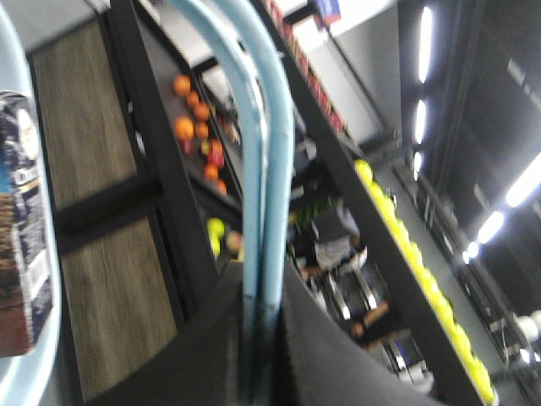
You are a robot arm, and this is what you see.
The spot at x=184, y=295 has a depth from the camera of 1.44 m.
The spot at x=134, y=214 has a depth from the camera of 1.63 m.
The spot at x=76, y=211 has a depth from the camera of 1.67 m.
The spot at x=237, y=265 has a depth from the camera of 0.11 m.
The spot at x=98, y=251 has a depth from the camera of 1.61 m.
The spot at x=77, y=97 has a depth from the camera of 1.89 m.
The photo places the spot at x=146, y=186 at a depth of 1.63 m.
